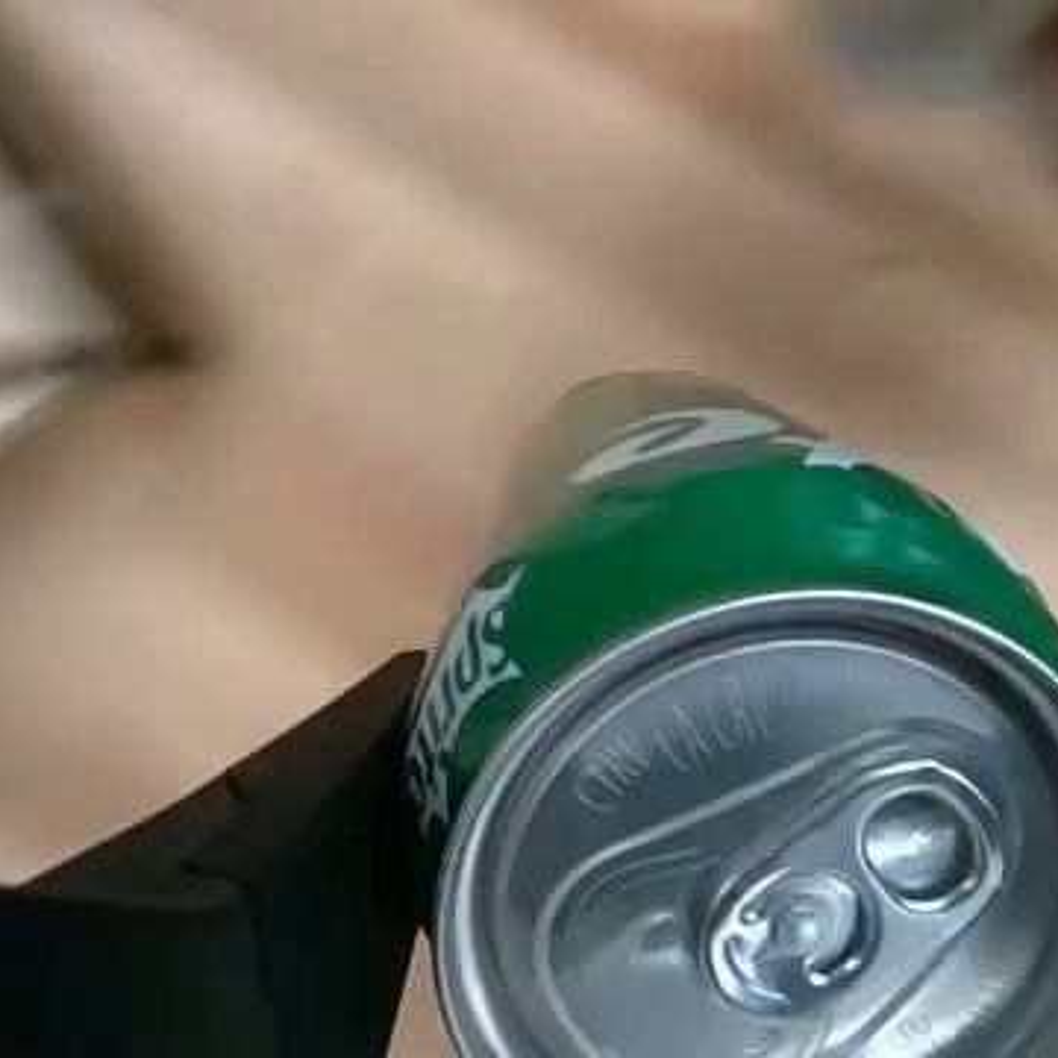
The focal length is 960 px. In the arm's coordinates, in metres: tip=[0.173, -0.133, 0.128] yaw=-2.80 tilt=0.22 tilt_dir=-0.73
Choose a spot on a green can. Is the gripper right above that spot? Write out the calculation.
Green can: pixel (768, 677)
Going straight down, the gripper lands at: (759, 691)
Offset right in the picture ≈ 0.000 m
Offset up in the picture ≈ 0.015 m
Picture right, in the arm's axes = (cos(yaw), sin(yaw)) = (cos(-2.80), sin(-2.80)) = (-0.942, -0.335)
Picture up, in the arm's axes = (-sin(yaw), cos(yaw)) = (0.335, -0.942)
Move = offset right × picture right + offset up × picture up = 0.000 × (-0.942, -0.335) + 0.015 × (0.335, -0.942) = (0.005, -0.014) m
Goal = tip + move = (0.173, -0.133) + (0.005, -0.014) = (0.178, -0.147) m
Length of the move = √(0.005² + (-0.014)²) = 0.015 m
Lined up (within 0.02 m)? 0.015 < 0.02, so yes
